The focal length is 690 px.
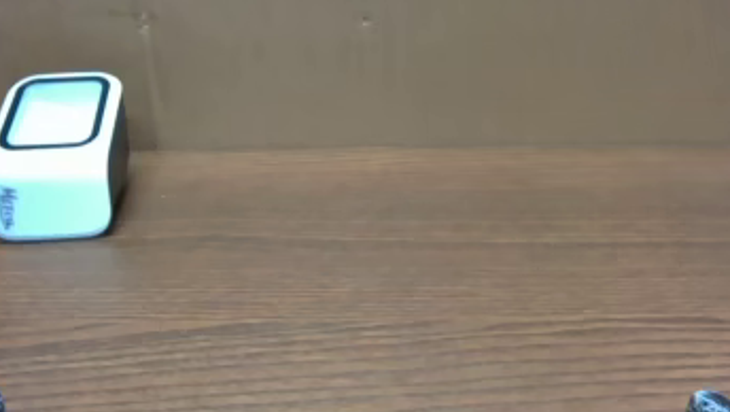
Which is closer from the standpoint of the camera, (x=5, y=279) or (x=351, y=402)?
(x=351, y=402)

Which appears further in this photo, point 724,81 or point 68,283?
point 724,81

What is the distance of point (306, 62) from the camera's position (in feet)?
1.992

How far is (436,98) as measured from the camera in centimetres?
62.4

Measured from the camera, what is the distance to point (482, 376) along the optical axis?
0.371 m

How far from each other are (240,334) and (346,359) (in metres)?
0.066

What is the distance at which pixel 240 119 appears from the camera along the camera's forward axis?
2.071 feet

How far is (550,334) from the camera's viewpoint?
402 millimetres

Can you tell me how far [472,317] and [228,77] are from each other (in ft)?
1.071

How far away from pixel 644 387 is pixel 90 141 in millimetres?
392

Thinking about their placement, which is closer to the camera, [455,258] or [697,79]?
[455,258]

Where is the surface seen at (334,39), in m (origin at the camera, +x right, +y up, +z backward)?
(-0.027, 0.146, -0.597)

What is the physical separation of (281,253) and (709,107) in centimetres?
42.2

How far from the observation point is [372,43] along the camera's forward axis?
600 mm

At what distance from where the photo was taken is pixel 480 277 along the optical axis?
0.453 meters

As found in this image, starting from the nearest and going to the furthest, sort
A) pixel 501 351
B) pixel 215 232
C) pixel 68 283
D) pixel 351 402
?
1. pixel 351 402
2. pixel 501 351
3. pixel 68 283
4. pixel 215 232

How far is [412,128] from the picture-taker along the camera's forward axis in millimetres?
637

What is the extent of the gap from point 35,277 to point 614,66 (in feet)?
1.640

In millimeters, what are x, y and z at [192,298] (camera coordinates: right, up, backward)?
(-109, -58, -433)

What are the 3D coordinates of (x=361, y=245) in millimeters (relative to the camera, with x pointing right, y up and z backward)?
(-3, -27, -488)

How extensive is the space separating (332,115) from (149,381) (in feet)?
1.076

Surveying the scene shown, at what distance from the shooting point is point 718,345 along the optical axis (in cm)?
39.4

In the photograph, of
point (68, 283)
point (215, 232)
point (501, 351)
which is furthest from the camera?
point (215, 232)
